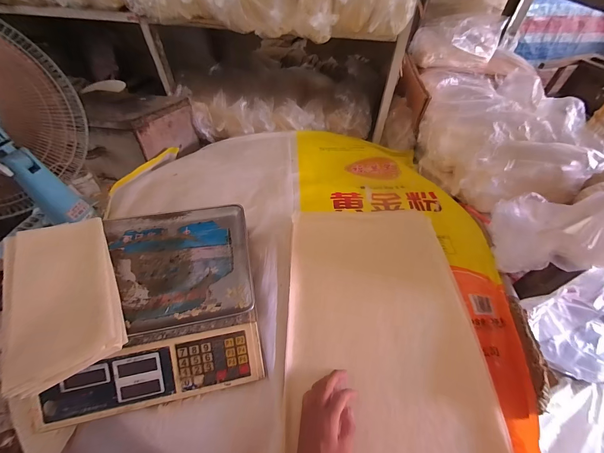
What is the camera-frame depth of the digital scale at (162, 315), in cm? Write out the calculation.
Opposite edges: (36, 401), (264, 370)
Physical span parallel to the image plane ≈ 40.1 cm
Span in the image = √((264 - 36)² + (401 - 370)²) = 230 px
Focal length ≈ 260 px
Distance = focal length · physical span / span in the image = 260 · 40.1 / 230 = 45.3 cm
